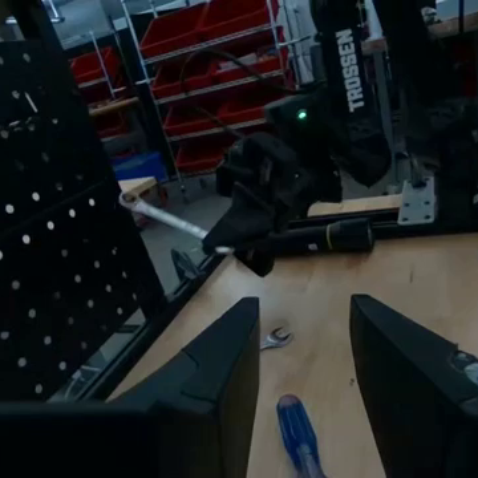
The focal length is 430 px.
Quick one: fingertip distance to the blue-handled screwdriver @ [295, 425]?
About 27.0 centimeters

